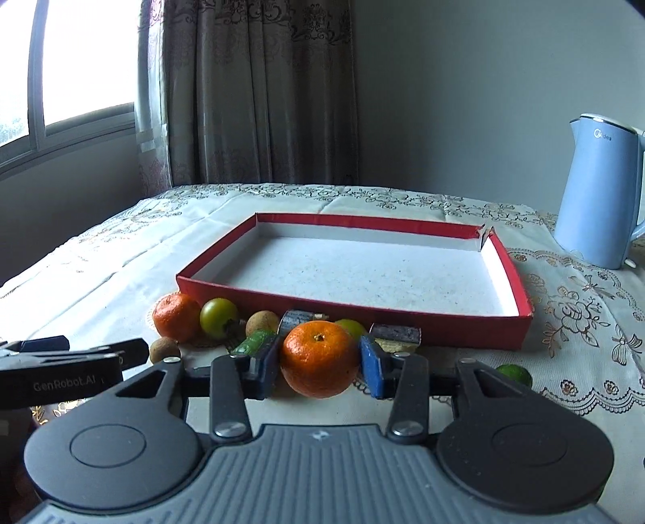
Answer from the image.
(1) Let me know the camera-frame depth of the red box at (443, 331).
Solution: 8 inches.
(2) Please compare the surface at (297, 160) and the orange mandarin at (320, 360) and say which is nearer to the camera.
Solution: The orange mandarin at (320, 360).
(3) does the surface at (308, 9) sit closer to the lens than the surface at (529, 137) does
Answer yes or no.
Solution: No.
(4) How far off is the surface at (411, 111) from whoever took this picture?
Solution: 42 inches.
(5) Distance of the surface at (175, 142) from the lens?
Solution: 29 inches.
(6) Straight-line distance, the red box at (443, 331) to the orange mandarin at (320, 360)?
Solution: 5 inches.
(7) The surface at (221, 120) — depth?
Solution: 31 inches.
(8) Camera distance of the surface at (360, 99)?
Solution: 46 inches.
